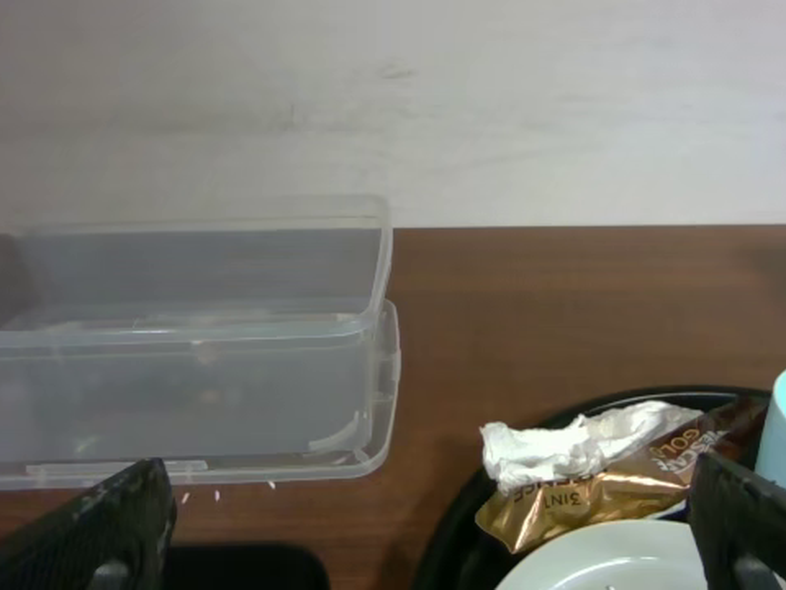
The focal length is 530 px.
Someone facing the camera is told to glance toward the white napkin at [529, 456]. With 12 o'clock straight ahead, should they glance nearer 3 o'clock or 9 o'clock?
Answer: 9 o'clock
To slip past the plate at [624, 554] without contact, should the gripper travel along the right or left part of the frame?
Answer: left
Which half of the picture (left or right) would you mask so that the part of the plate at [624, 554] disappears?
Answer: right
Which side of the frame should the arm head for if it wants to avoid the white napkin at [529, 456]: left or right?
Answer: left
